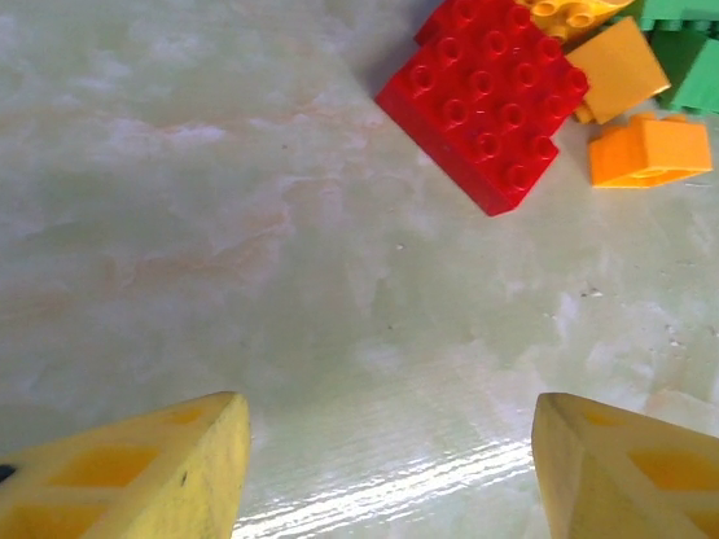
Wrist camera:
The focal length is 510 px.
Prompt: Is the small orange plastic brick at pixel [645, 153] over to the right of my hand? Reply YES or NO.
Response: YES.

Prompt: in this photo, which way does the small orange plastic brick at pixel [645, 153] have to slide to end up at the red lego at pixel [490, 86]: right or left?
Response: Left.

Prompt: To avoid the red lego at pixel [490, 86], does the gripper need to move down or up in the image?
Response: Down.

